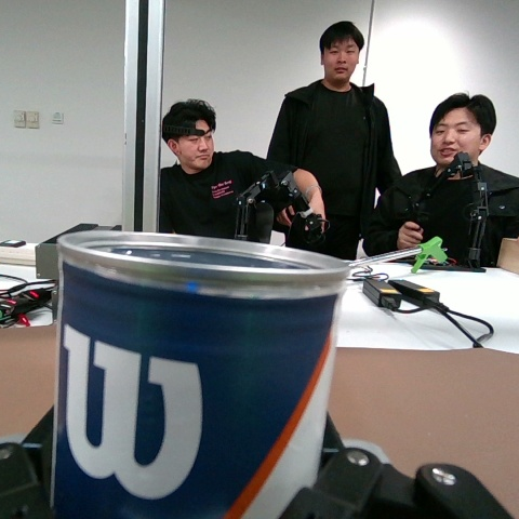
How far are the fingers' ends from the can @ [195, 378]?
0.091 metres.
